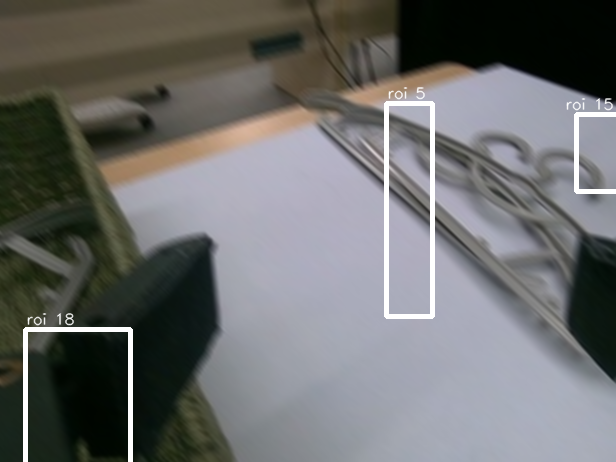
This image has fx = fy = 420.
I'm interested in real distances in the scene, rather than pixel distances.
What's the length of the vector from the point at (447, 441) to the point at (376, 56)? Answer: 201.9 centimeters.
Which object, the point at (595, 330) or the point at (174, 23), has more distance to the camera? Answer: The point at (174, 23).
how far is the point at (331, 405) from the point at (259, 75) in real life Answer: 228.9 centimeters.
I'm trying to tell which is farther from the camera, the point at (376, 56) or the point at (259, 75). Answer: The point at (259, 75).
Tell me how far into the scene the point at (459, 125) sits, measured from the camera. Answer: 50.0 centimeters.
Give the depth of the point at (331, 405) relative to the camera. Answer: 24.3 centimeters.
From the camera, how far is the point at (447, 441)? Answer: 22.1 centimeters.
